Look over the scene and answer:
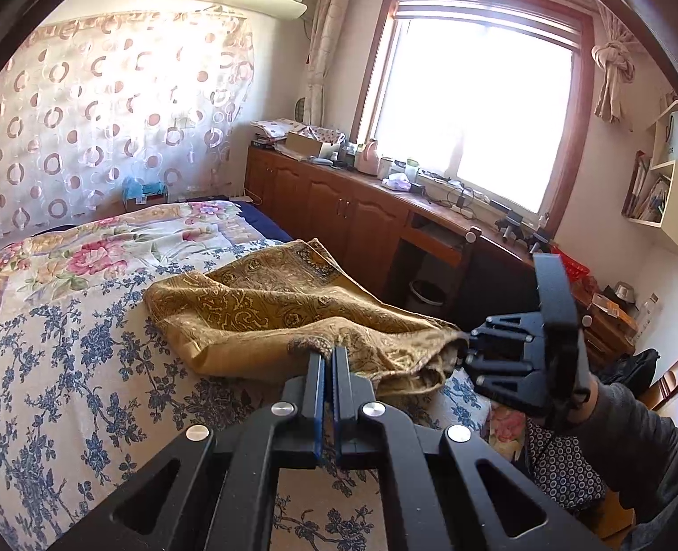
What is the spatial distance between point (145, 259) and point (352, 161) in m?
1.455

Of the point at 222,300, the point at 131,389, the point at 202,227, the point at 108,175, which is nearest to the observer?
the point at 131,389

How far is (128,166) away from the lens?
4.422ft

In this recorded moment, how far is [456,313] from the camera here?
34.43 inches

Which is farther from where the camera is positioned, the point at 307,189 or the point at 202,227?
the point at 307,189

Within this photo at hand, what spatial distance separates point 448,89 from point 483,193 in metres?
0.739

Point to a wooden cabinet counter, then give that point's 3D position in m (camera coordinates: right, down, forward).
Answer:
(358, 199), at (0.108, -0.419, 1.483)

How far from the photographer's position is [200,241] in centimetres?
97.8

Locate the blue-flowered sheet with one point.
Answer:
(69, 368)

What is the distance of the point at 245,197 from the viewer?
212.8cm

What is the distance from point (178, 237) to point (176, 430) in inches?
38.47

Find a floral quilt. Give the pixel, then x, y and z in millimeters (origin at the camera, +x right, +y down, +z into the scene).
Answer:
(113, 244), at (-878, -137, 807)

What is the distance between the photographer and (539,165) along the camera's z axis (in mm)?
1173

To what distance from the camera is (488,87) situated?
1214 millimetres

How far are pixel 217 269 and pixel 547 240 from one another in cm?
143.1

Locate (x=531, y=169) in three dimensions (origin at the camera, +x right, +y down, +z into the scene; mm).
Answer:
(1110, -624, 1214)

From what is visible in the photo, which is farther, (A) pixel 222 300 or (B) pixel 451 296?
(B) pixel 451 296

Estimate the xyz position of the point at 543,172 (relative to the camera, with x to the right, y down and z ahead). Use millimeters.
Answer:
(1171, -602, 1167)

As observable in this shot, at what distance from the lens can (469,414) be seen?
0.269 meters

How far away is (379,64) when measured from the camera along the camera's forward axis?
5.045 feet

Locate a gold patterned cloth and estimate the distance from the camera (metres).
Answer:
(291, 315), 0.275 metres
